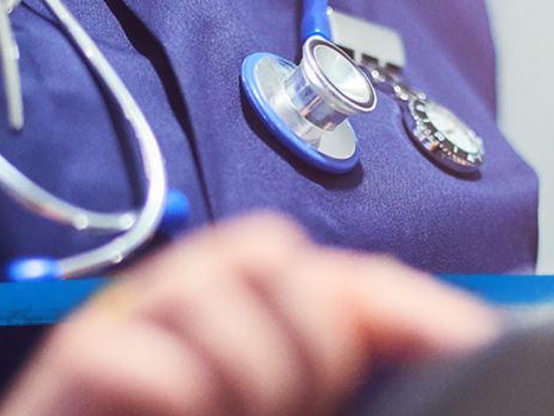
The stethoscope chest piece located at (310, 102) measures 4.3cm across.
